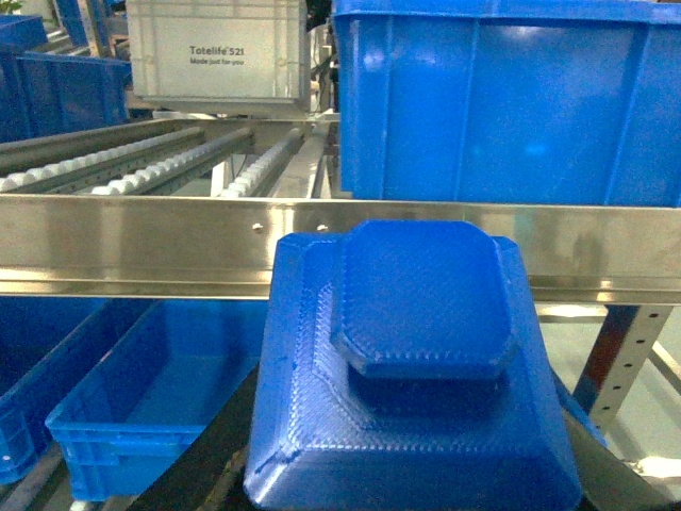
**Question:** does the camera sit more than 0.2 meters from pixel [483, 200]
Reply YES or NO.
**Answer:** YES

